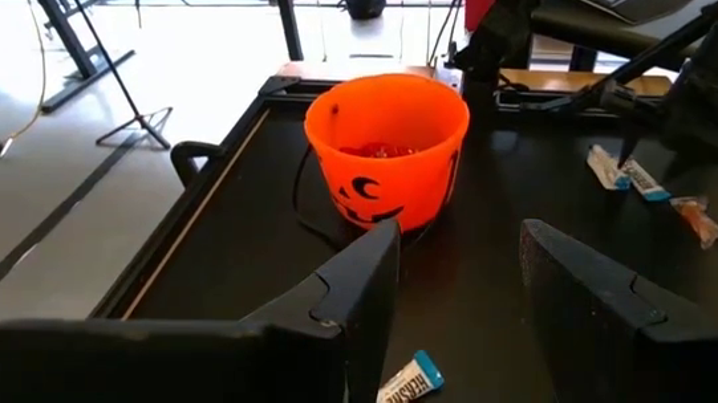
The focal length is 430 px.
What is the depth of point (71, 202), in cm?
179.9
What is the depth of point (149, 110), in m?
2.332
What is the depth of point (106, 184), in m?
1.877
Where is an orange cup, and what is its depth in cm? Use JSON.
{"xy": [398, 110], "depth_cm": 54.9}
